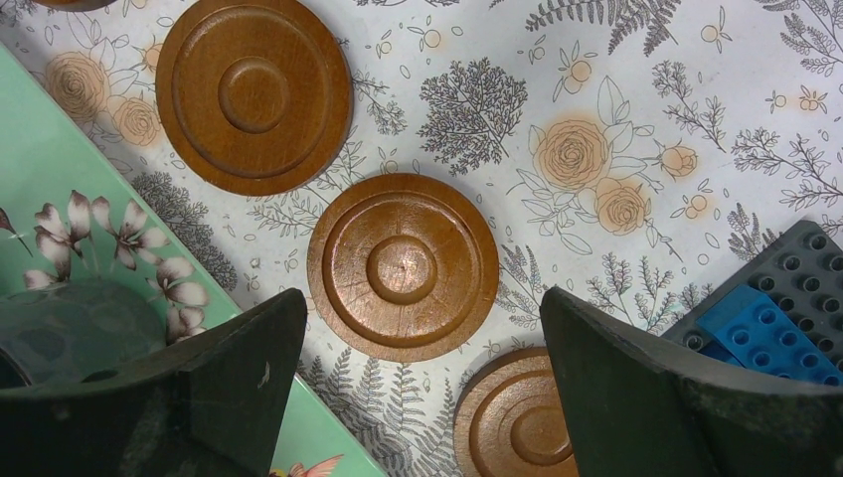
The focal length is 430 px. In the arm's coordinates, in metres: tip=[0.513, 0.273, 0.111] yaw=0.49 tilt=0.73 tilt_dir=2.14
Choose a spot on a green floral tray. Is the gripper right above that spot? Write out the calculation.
Green floral tray: at (83, 231)
Going straight down, the gripper lands at: (437, 250)
Error right in the image ≈ -0.218 m
Error up in the image ≈ 0.011 m
Image right, in the arm's axes = (cos(yaw), sin(yaw)) = (cos(0.49), sin(0.49)) = (0.882, 0.471)
Image up, in the arm's axes = (-sin(yaw), cos(yaw)) = (-0.471, 0.882)
Move = error right × image right + error up × image up = -0.218 × (0.882, 0.471) + 0.011 × (-0.471, 0.882) = (-0.197, -0.093) m
Goal = tip + move = (0.513, 0.273) + (-0.197, -0.093) = (0.316, 0.180) m
Length of the move = √((-0.197)² + (-0.093)²) = 0.218 m
Lined up (within 0.02 m)? 0.218 ≥ 0.02, so no
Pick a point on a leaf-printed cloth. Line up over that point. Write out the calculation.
Leaf-printed cloth: at (636, 144)
Going straight down, the gripper lands at: (437, 250)
Error right in the image ≈ 0.108 m
Error up in the image ≈ 0.058 m
Image right, in the arm's axes = (cos(yaw), sin(yaw)) = (cos(0.49), sin(0.49)) = (0.882, 0.471)
Image up, in the arm's axes = (-sin(yaw), cos(yaw)) = (-0.471, 0.882)
Move = error right × image right + error up × image up = 0.108 × (0.882, 0.471) + 0.058 × (-0.471, 0.882) = (0.068, 0.102) m
Goal = tip + move = (0.513, 0.273) + (0.068, 0.102) = (0.581, 0.375) m
Length of the move = √(0.068² + 0.102²) = 0.123 m
Lined up to begin with (within 0.02 m)? 0.123 ≥ 0.02, so no
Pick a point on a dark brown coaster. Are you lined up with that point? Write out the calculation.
Dark brown coaster: at (402, 253)
Going straight down, the gripper lands at: (437, 250)
Error right in the image ≈ -0.020 m
Error up in the image ≈ -0.002 m
Image right, in the arm's axes = (cos(yaw), sin(yaw)) = (cos(0.49), sin(0.49)) = (0.882, 0.471)
Image up, in the arm's axes = (-sin(yaw), cos(yaw)) = (-0.471, 0.882)
Move = error right × image right + error up × image up = -0.020 × (0.882, 0.471) + (-0.002) × (-0.471, 0.882) = (-0.017, -0.011) m
Goal = tip + move = (0.513, 0.273) + (-0.017, -0.011) = (0.496, 0.262) m
Length of the move = √((-0.017)² + (-0.011)²) = 0.02025 m
Lined up (within 0.02 m)? 0.02025 ≥ 0.02, so no
